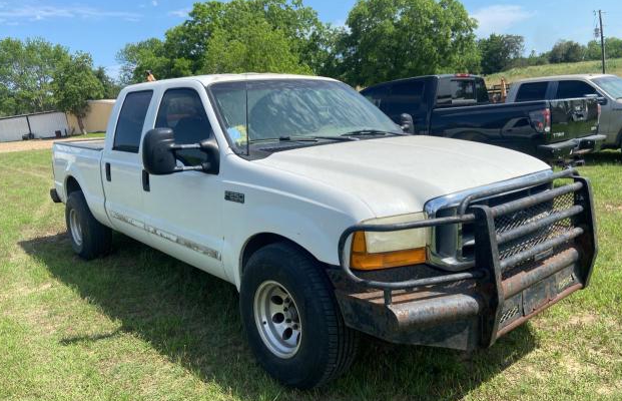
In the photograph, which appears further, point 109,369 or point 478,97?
point 478,97

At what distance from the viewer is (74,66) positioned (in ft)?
181

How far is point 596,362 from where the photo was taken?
10.8ft

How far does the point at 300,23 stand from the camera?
53128 millimetres

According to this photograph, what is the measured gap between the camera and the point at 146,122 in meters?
4.52

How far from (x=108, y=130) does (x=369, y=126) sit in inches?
106

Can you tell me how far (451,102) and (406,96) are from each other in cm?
85

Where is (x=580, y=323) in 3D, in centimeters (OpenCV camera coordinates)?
(195, 89, 380)

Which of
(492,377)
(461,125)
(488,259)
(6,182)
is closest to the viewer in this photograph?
(488,259)

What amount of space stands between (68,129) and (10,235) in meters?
56.4

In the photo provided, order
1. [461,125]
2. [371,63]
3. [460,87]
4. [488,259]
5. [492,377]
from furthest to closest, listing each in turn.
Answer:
[371,63], [460,87], [461,125], [492,377], [488,259]

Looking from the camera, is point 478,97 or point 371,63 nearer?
point 478,97

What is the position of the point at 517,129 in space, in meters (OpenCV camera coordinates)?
(2.97, -1.02, 7.55)

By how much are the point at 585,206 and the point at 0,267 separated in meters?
5.93

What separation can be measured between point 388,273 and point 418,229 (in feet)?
0.90

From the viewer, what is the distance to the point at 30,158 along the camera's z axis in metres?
21.2

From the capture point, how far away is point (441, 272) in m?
2.74

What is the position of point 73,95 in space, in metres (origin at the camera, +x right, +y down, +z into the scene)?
(-24.18, -10.66, 53.63)

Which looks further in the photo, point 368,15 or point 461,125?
point 368,15

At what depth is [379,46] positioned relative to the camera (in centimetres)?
4345

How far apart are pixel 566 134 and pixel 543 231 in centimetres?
544

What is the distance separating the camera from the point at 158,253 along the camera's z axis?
20.0 feet

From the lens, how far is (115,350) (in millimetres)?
3813
